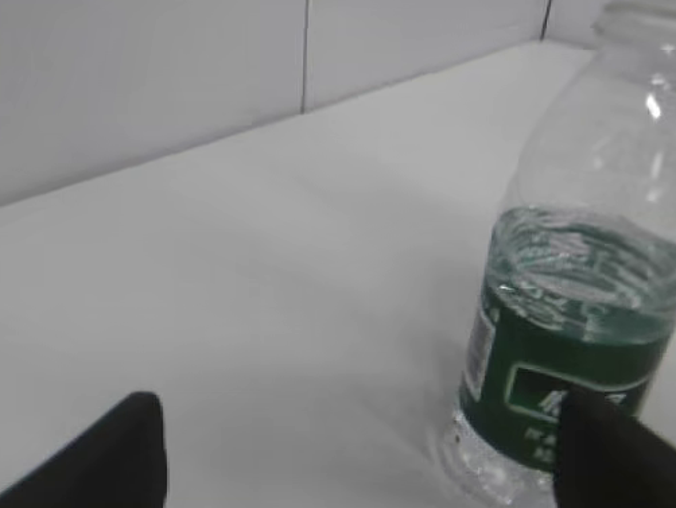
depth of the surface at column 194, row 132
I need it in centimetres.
48.6 centimetres
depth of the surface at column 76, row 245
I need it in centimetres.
36.4 centimetres
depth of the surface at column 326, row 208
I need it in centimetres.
40.8 centimetres
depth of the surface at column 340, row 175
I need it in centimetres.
44.5 centimetres
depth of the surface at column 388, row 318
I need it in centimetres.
32.1 centimetres
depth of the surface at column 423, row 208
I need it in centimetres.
41.4 centimetres
